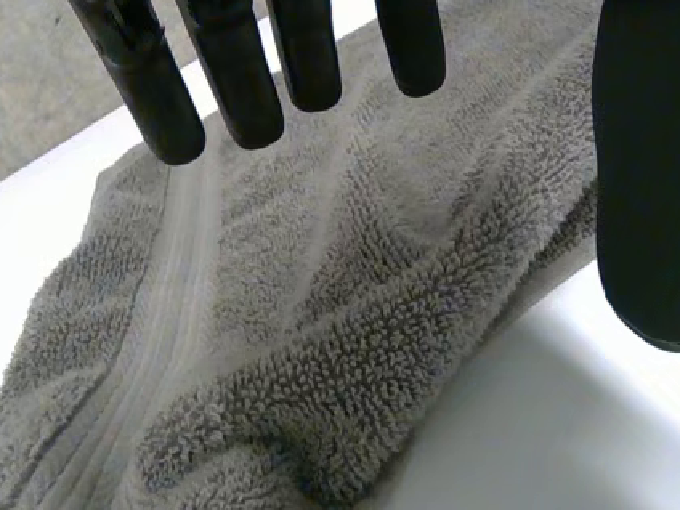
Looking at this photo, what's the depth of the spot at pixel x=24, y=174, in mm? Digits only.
652

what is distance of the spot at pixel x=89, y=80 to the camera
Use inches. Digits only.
26.5

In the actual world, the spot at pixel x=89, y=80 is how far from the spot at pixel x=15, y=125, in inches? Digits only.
3.3

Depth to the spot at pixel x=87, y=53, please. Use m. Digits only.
0.662

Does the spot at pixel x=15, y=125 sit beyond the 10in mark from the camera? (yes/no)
Yes.

